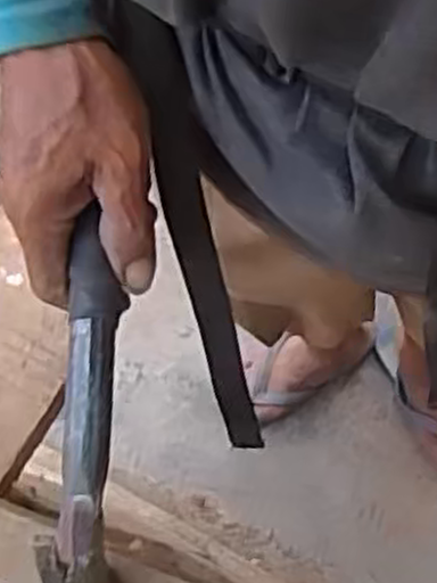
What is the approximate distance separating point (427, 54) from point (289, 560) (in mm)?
1022

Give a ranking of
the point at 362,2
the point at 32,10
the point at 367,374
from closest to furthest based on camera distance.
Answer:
the point at 362,2, the point at 32,10, the point at 367,374

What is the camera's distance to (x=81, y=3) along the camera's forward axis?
0.416 meters

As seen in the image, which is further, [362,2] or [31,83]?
[31,83]

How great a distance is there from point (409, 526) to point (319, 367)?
26.2 centimetres

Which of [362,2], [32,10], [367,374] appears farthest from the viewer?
[367,374]

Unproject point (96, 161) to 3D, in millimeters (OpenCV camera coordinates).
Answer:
(-54, -58, 417)

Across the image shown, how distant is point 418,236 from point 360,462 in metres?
0.885

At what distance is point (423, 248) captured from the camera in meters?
0.412

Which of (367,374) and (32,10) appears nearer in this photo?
(32,10)

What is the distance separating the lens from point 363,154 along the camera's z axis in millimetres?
387

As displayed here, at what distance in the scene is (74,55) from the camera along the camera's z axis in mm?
413

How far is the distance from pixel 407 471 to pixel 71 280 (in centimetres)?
89.1

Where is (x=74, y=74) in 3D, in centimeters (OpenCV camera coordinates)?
(-6.2, -9.5, 41.3)

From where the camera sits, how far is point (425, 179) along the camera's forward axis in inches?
15.46

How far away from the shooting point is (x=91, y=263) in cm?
43.9

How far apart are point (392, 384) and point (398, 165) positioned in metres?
0.902

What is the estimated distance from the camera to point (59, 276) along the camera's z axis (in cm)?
44.1

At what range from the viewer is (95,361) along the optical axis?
0.425 meters

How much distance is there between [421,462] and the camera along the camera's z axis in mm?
1220

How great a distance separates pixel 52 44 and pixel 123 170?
0.061 metres

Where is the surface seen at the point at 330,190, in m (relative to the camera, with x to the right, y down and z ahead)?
(0.051, -0.045, 0.397)
